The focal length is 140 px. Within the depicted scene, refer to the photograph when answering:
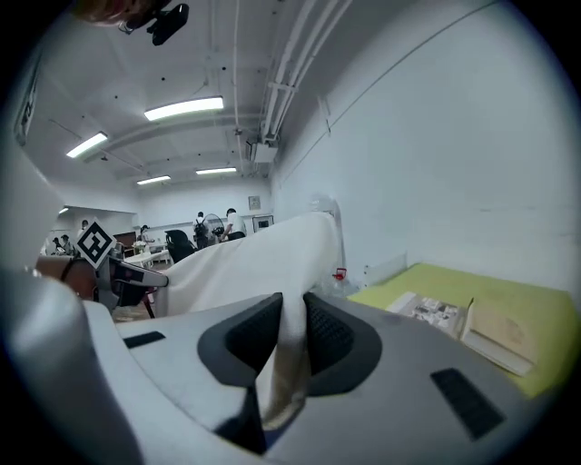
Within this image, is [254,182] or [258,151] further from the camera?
[254,182]

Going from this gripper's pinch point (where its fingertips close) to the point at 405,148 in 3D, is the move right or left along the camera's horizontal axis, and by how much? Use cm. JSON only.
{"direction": "right", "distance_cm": 77.0}

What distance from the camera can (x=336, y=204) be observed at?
5.118 feet

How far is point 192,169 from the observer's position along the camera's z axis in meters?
4.285

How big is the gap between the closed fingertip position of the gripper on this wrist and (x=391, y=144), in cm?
119.2

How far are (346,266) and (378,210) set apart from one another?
0.776 meters

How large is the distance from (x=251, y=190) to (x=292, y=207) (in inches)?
114.24

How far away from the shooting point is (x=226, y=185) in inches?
199.52

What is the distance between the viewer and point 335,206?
1.559 meters

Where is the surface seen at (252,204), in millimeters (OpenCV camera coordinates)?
(-1533, -973, 5309)

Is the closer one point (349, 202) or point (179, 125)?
point (349, 202)

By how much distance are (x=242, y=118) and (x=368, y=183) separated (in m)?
3.058

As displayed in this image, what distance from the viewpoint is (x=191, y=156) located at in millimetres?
3579

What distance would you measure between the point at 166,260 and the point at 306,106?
6974mm

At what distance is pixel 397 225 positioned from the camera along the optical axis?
86.4cm

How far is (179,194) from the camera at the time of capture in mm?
4658

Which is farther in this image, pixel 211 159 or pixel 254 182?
pixel 254 182

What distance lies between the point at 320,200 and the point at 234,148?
3.682 m

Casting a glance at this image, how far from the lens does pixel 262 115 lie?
2254 mm

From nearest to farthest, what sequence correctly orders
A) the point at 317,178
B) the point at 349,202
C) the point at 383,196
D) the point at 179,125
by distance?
1. the point at 383,196
2. the point at 349,202
3. the point at 317,178
4. the point at 179,125

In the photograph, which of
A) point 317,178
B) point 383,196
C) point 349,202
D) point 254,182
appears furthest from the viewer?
point 254,182

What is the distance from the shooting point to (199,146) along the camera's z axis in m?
3.202

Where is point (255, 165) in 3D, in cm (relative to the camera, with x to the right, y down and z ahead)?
(-129.9, -230.5, 464.3)

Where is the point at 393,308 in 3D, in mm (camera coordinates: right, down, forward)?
(332, 258, 349)

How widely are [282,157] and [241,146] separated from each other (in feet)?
4.030

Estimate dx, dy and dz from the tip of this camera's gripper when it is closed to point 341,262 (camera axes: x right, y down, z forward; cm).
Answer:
(61.8, 34.5, 148.0)

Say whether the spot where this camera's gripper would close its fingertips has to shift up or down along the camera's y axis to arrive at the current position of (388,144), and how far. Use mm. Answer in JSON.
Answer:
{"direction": "up", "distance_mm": 675}
